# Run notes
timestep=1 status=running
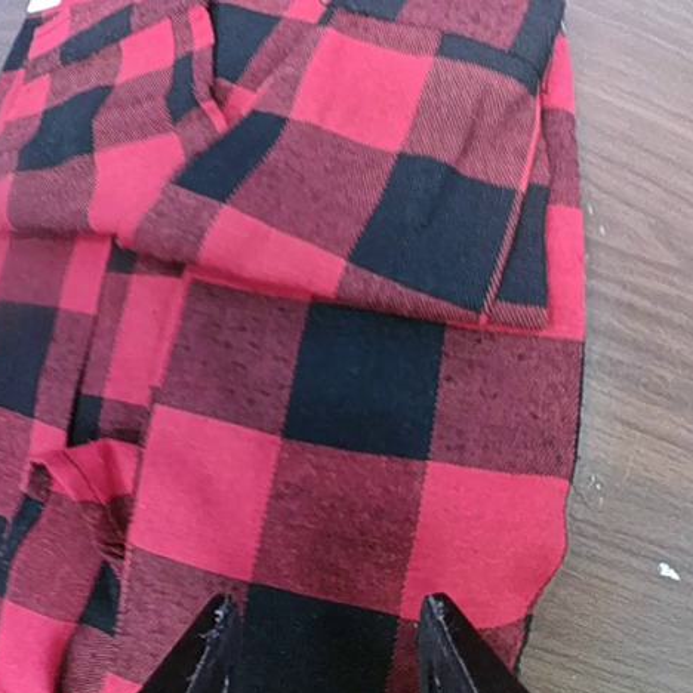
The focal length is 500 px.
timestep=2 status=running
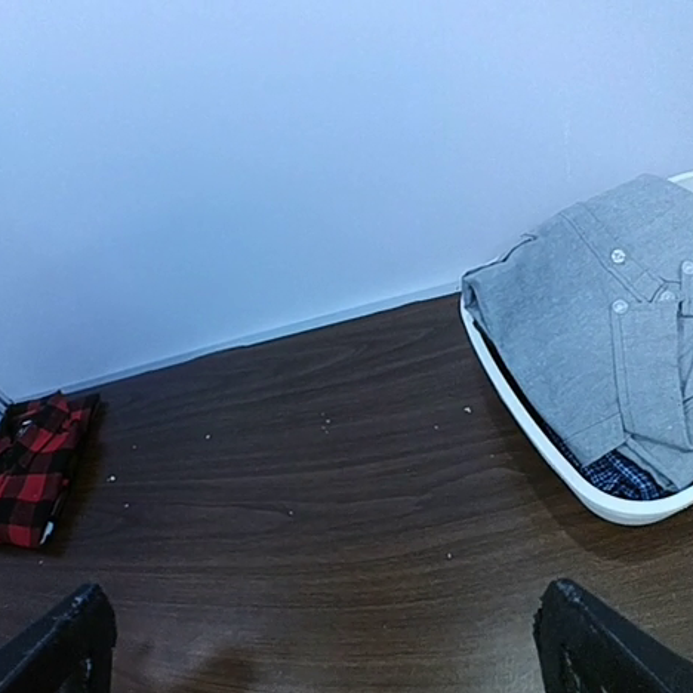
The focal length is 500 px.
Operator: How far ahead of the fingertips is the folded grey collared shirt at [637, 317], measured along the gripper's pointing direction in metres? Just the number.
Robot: 0.238
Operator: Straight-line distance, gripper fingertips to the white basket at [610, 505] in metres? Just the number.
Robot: 0.232
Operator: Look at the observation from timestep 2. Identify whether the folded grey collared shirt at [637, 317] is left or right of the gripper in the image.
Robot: right
